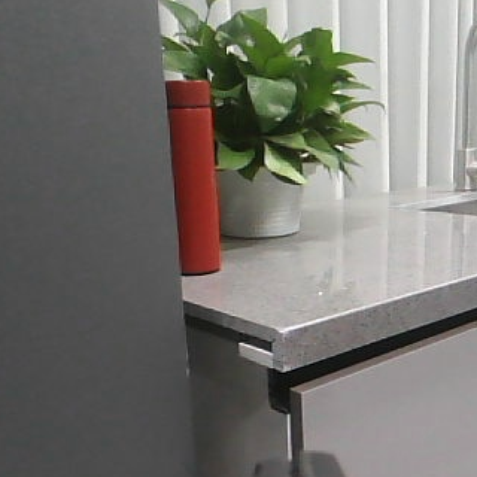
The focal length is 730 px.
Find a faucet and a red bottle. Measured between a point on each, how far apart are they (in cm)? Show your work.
Faucet: at (468, 169), depth ≈ 164.9 cm
Red bottle: at (188, 96), depth ≈ 84.3 cm
Gap across the image ≈ 51.5 cm
Depth gap = 164.9 - 84.3 = 80.6 cm
Straight-line distance = √(gap across the image² + depth gap²) = √(51.5² + 80.6²) = 95.6 cm
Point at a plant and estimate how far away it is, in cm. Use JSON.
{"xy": [283, 99], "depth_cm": 101.7}
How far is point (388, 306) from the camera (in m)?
0.763
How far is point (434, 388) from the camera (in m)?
0.848
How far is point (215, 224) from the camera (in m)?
0.919
